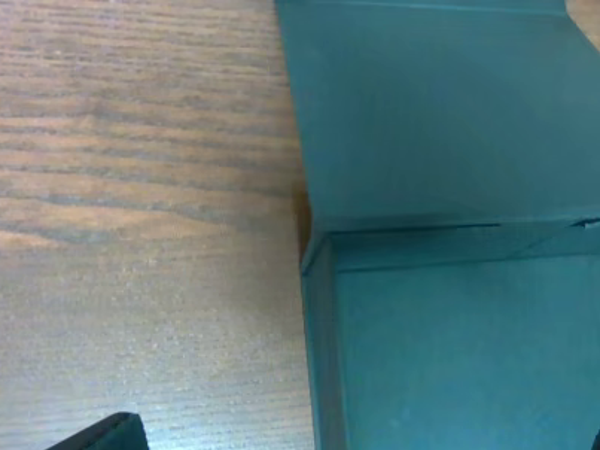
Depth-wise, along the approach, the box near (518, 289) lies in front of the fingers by 18cm.
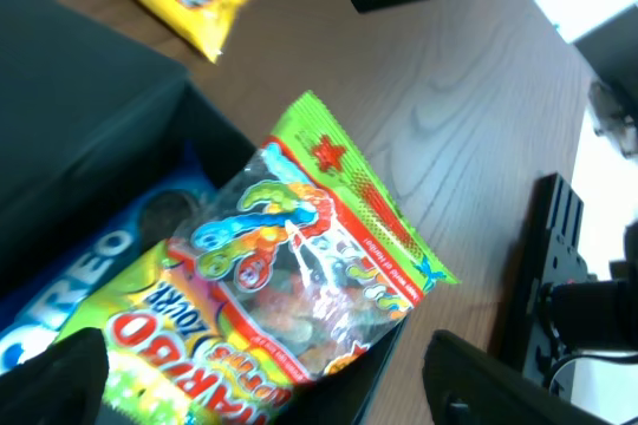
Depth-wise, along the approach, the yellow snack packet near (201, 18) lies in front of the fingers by 24cm.
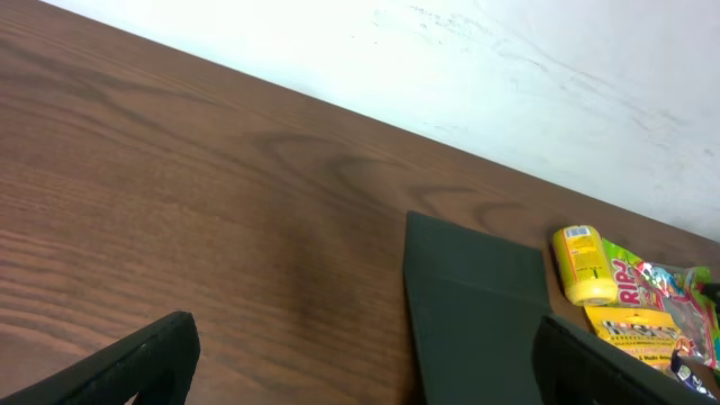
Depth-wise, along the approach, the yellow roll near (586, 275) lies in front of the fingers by 29cm.
